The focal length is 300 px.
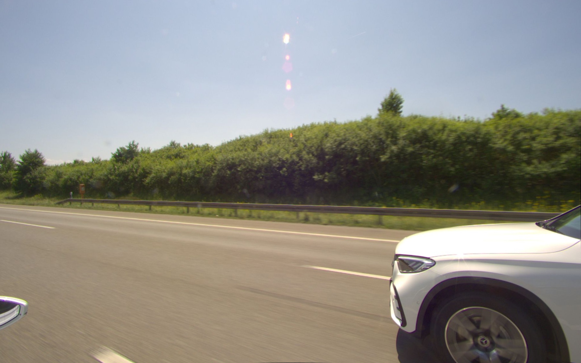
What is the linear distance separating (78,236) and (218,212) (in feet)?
26.9

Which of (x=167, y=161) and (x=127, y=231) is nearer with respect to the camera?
(x=127, y=231)

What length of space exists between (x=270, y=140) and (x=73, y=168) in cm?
3776

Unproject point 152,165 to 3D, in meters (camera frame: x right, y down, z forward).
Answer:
(-16.95, -2.52, 36.25)

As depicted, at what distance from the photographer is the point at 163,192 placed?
3529 centimetres

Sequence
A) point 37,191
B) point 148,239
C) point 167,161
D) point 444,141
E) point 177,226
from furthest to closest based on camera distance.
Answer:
point 37,191 > point 167,161 > point 444,141 > point 177,226 > point 148,239

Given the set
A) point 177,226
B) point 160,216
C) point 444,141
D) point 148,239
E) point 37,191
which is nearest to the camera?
point 148,239

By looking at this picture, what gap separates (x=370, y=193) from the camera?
2238 centimetres

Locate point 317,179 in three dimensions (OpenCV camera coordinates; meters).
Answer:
(2.11, -0.55, 23.20)

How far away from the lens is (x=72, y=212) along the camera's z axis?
19.5 m

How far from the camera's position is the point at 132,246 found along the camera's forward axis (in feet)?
26.0

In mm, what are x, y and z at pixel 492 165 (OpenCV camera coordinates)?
(13960, -1472, 20569)

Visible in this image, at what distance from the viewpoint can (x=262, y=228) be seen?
11.5 m

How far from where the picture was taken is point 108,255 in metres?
6.80

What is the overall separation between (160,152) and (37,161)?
26.3 meters

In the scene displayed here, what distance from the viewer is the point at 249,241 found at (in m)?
8.61

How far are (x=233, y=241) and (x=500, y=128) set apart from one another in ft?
63.3

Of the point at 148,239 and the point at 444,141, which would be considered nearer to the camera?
the point at 148,239

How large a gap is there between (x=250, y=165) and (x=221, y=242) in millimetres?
18470

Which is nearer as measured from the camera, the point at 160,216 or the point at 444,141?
the point at 160,216

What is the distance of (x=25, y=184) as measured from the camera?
4878cm

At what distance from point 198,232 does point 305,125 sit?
23363mm

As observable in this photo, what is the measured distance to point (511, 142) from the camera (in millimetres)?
20010
